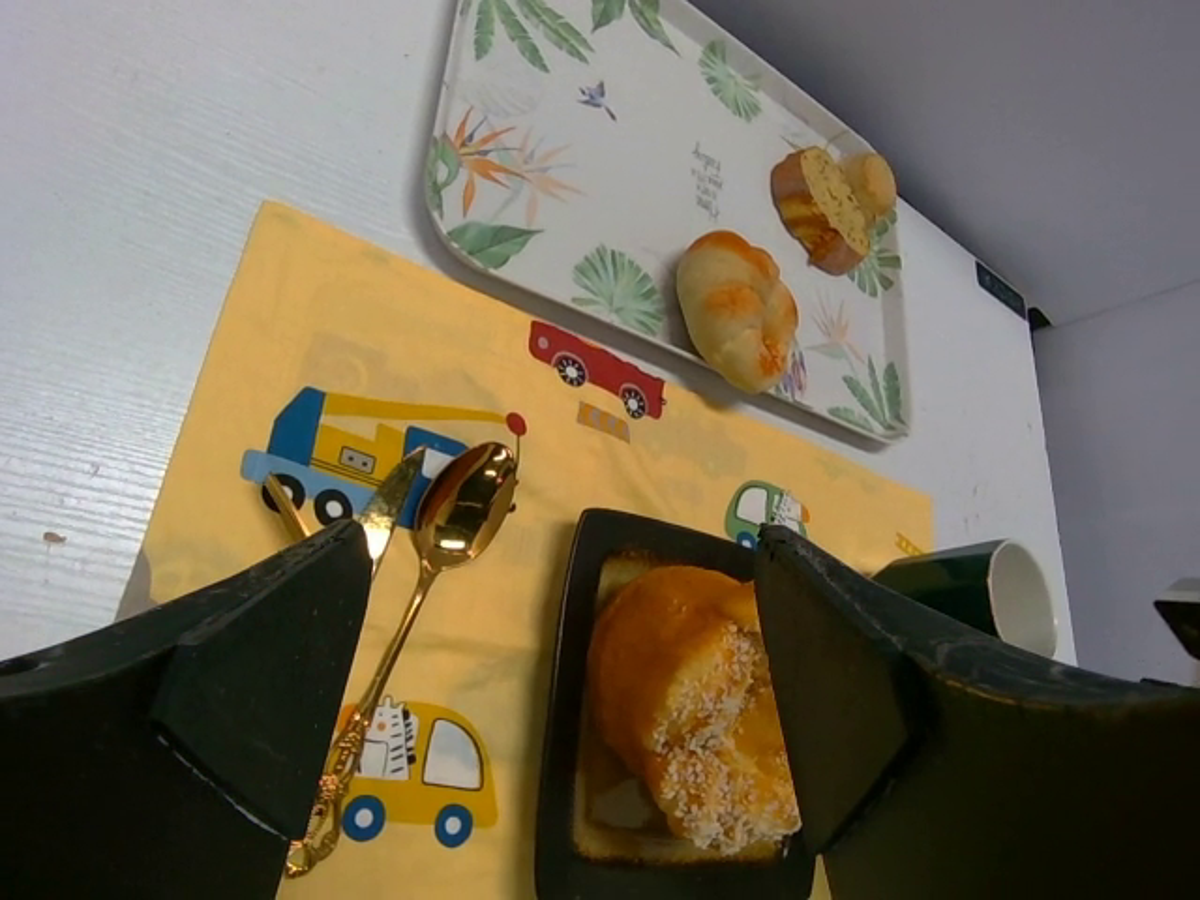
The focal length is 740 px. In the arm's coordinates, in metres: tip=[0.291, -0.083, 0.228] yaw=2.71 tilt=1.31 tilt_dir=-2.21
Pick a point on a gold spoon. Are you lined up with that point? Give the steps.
Gold spoon: pixel (469, 497)
Going straight down, the gripper lands at: (275, 635)
Offset right in the picture ~ 0.070 m
Offset up in the picture ~ 0.065 m
Picture right, in the arm's axes = (cos(yaw), sin(yaw)) = (cos(2.71), sin(2.71)) = (-0.908, 0.418)
Picture up, in the arm's axes = (-sin(yaw), cos(yaw)) = (-0.418, -0.908)
Move = offset right * picture right + offset up * picture up = 0.070 * (-0.908, 0.418) + 0.065 * (-0.418, -0.908) = (-0.091, -0.030) m
Goal = tip + move = (0.291, -0.083) + (-0.091, -0.030) = (0.200, -0.113) m
Distance to move = sqrt((-0.091)**2 + (-0.030)**2) = 0.096 m
Lined up (within 0.02 m)? 0.096 >= 0.02, so no
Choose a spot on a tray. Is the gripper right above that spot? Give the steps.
Tray: pixel (610, 130)
Going straight down, the gripper lands at: (275, 635)
Offset right in the picture ~ 0.160 m
Offset up in the picture ~ 0.342 m
Picture right, in the arm's axes = (cos(yaw), sin(yaw)) = (cos(2.71), sin(2.71)) = (-0.908, 0.418)
Picture up, in the arm's axes = (-sin(yaw), cos(yaw)) = (-0.418, -0.908)
Move = offset right * picture right + offset up * picture up = 0.160 * (-0.908, 0.418) + 0.342 * (-0.418, -0.908) = (-0.288, -0.244) m
Goal = tip + move = (0.291, -0.083) + (-0.288, -0.244) = (0.003, -0.327) m
Distance to move = sqrt((-0.288)**2 + (-0.244)**2) = 0.377 m
Lined up (within 0.02 m)? 0.377 >= 0.02, so no
